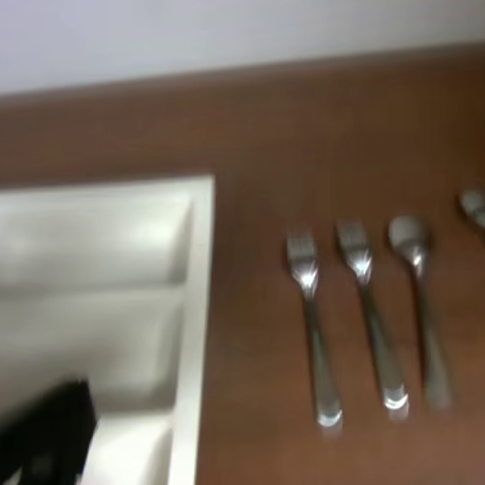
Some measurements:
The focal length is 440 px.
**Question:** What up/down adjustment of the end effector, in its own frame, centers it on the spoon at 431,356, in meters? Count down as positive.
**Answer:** 0.17

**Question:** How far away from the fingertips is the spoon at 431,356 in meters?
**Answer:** 0.31

